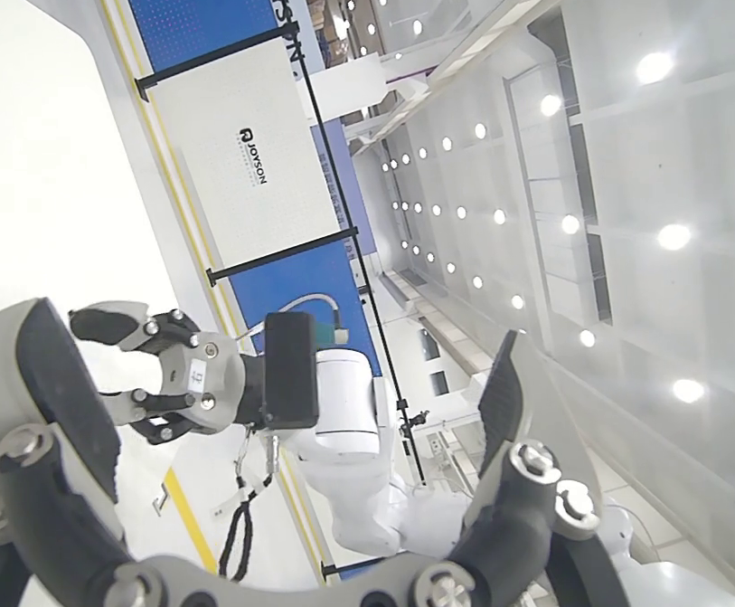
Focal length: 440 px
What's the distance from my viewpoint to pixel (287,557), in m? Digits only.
3.24

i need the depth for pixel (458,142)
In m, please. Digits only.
9.96

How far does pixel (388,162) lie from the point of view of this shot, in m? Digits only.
9.99

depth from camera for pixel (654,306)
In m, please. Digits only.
7.96

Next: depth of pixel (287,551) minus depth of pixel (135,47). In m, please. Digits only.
0.52

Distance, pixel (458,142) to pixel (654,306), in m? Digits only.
5.01

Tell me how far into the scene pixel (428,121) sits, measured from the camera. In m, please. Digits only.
10.22

